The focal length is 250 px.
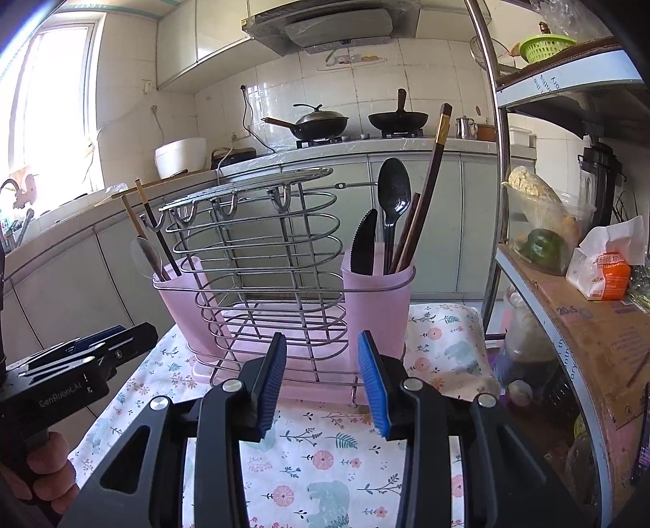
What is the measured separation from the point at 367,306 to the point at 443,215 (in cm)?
93.1

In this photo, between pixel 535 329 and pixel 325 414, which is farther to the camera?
pixel 535 329

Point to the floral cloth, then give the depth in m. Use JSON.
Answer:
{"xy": [320, 459], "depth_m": 0.198}

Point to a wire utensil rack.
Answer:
(260, 260)

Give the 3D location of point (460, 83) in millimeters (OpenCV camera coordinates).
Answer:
(822, -1162, 1005)

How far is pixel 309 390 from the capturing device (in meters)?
0.256

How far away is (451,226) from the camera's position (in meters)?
0.964

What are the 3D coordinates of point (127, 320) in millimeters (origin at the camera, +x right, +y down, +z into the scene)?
(-691, 157, 679)

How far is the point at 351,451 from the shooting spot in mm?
201

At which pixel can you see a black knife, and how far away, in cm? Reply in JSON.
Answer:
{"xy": [363, 243], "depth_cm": 19.2}

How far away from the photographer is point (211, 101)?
1419 mm

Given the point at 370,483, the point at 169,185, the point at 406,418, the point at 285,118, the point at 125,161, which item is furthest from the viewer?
the point at 285,118

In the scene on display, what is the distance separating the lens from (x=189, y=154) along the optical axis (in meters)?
1.101

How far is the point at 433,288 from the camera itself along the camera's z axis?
1.128 meters

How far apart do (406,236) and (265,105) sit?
169.9 cm

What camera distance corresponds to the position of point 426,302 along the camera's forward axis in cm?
116.1

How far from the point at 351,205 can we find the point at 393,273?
90.0cm

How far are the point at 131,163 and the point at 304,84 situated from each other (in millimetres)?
1171

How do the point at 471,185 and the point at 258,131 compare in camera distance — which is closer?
the point at 471,185

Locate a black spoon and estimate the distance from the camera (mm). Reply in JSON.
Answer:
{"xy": [393, 202], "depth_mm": 209}

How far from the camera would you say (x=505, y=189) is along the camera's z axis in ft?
1.485

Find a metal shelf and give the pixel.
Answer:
(559, 330)
